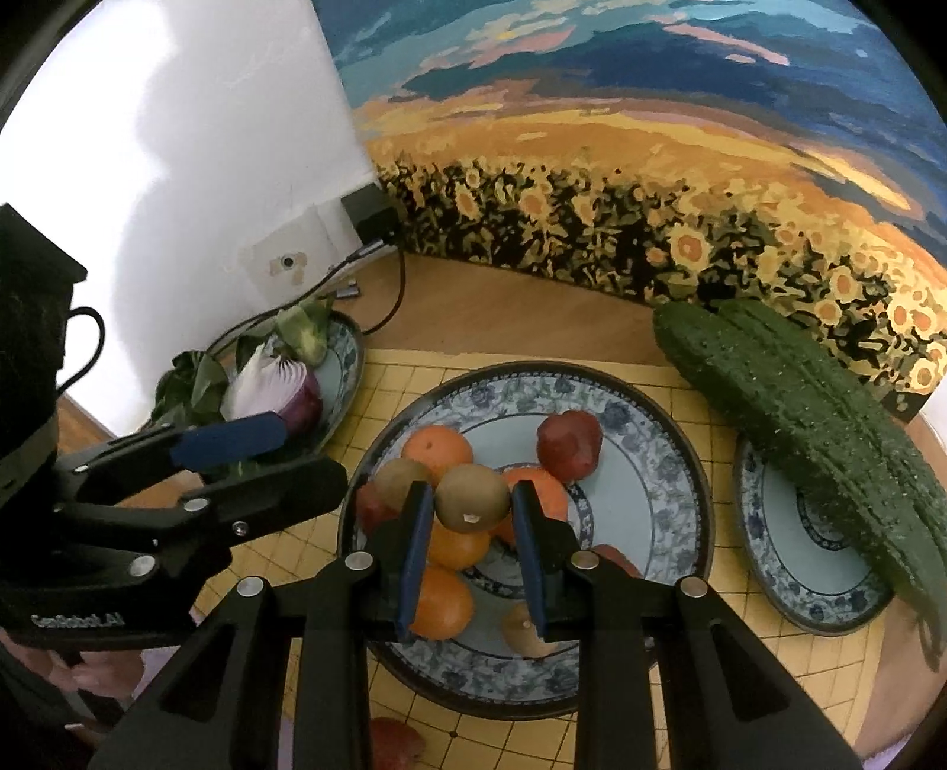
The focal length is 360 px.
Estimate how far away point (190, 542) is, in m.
0.06
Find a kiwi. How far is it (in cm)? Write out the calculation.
Position in the image: (472, 498)
Edge pixels: (472, 464), (472, 532)
Span in pixels = 532 - 464 = 68 px
Physical span ≈ 2.4 cm
Depth = focal length × physical span / span in pixels = 360 × 2.4 / 68 = 12.7 cm
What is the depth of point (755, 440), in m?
0.13
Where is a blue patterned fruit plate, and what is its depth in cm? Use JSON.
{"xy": [646, 498], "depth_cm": 15.1}
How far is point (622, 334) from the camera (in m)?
0.22
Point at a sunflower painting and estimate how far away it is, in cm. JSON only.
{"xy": [643, 151], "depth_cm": 15.1}
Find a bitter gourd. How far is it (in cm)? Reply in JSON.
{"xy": [757, 370], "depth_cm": 12.2}
